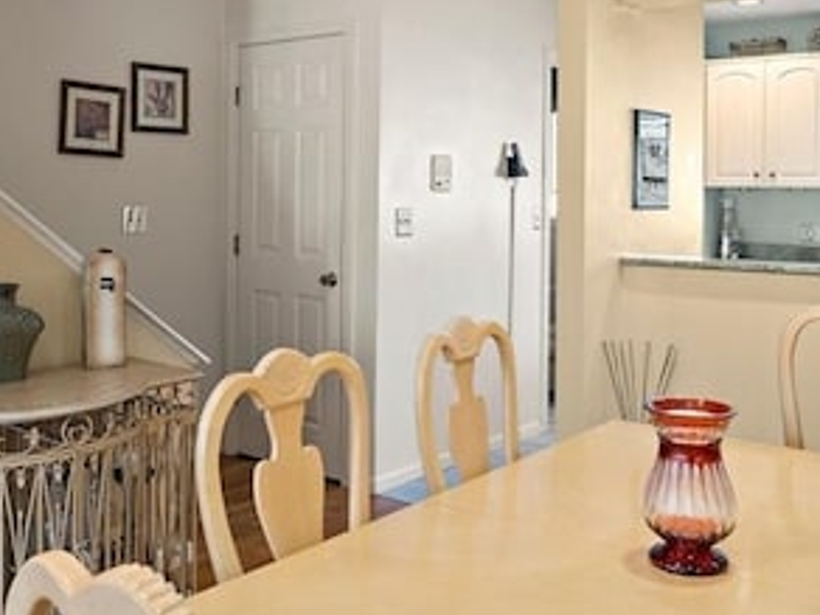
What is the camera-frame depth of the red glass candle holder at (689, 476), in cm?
145.2
